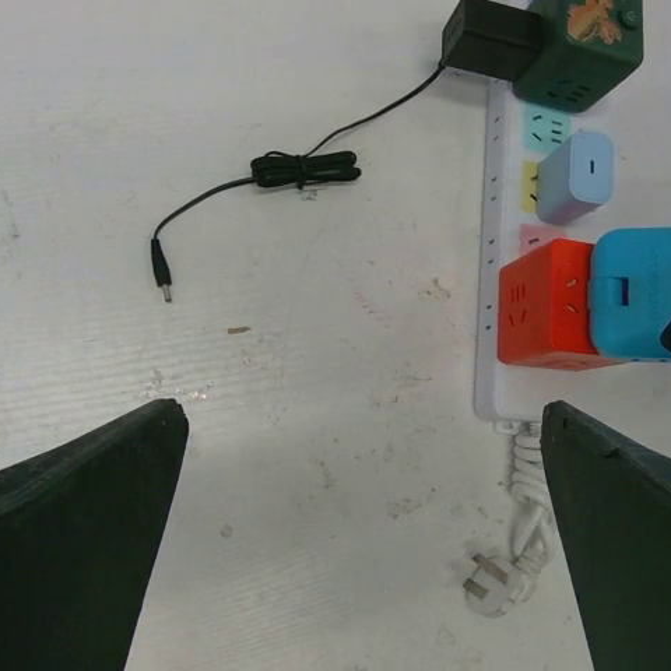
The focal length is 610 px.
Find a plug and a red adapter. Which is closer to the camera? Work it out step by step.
Plug: pixel (575, 174), depth ≈ 34.0 cm
Red adapter: pixel (547, 276), depth ≈ 30.6 cm
Depths: 30.6 < 34.0
Answer: red adapter
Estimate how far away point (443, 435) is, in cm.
37.1
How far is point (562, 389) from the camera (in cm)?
38.2
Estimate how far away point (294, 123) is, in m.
0.369
